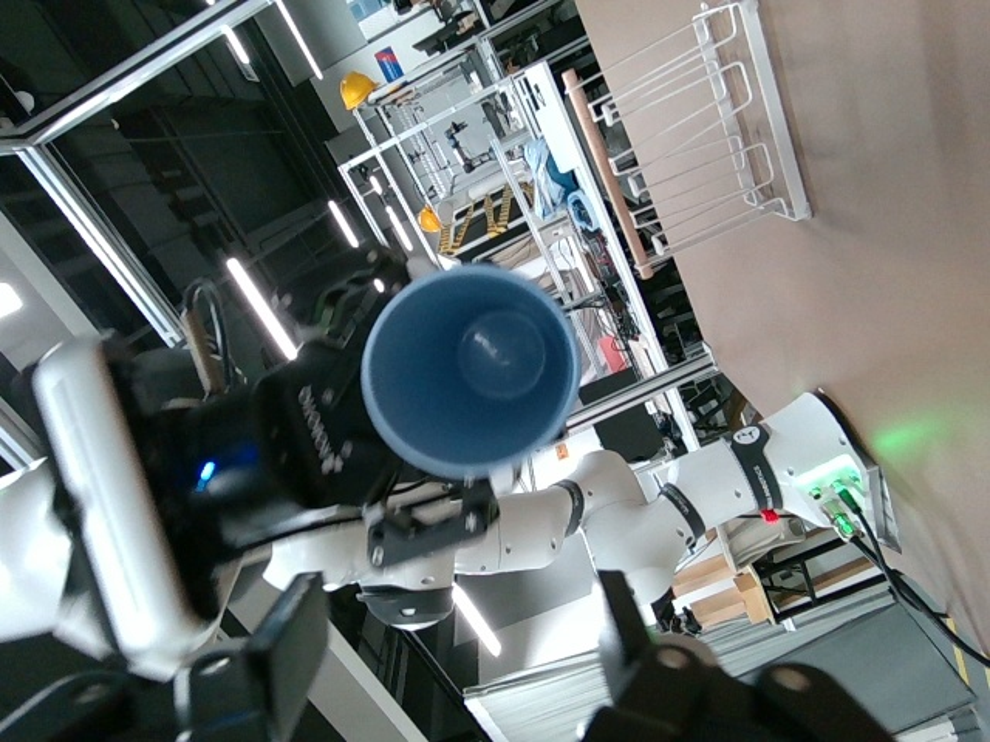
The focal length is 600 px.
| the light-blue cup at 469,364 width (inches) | 2.8 |
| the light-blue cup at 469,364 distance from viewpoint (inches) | 8.9 |
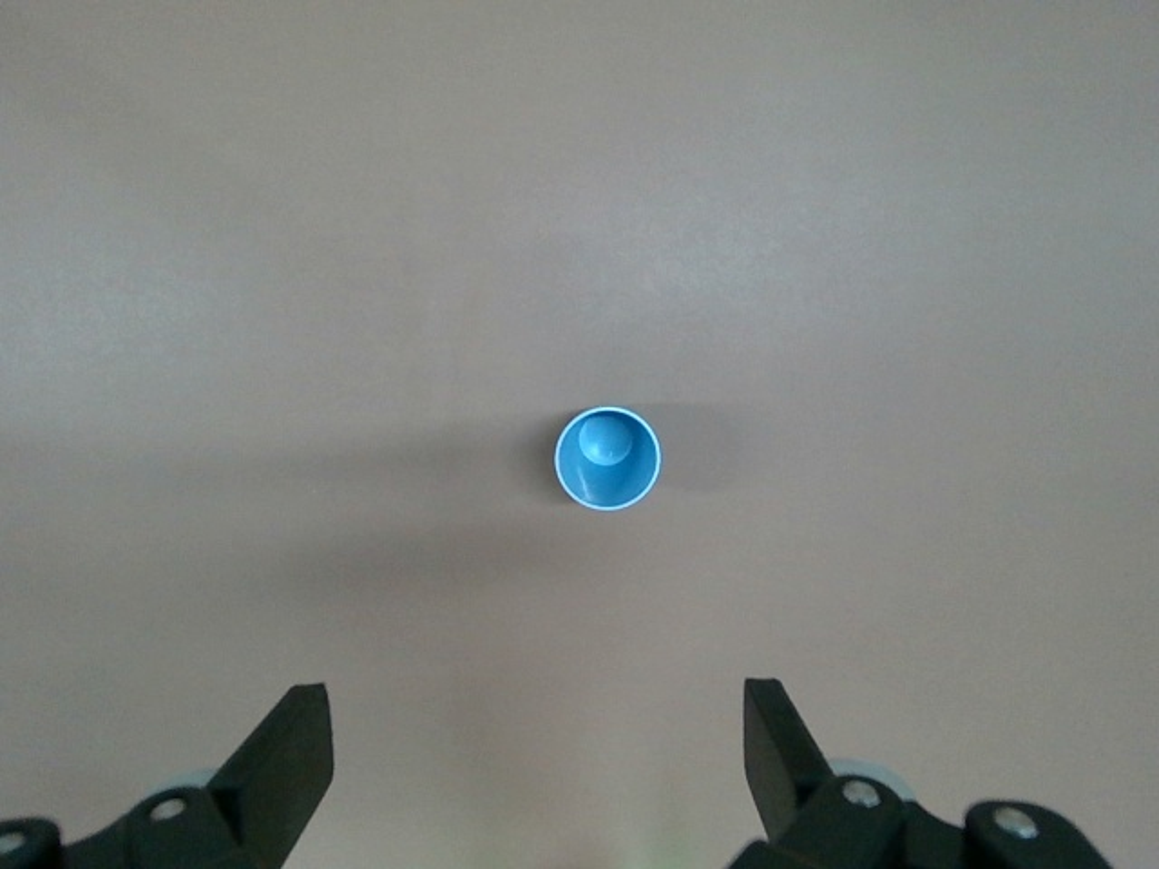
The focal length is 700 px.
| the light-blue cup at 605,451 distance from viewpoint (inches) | 24.4 |
